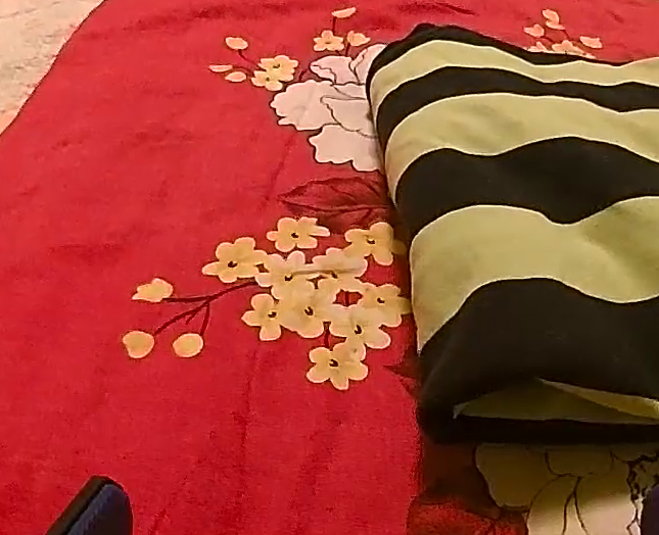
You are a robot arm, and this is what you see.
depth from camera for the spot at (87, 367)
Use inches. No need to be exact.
approximately 9in
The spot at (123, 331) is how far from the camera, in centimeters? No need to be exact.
approximately 25cm
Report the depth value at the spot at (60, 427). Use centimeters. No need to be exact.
approximately 21cm
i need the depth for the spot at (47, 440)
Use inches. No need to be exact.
approximately 8in
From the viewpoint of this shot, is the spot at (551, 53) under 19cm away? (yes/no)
no
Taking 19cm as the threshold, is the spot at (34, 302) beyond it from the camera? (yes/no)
yes
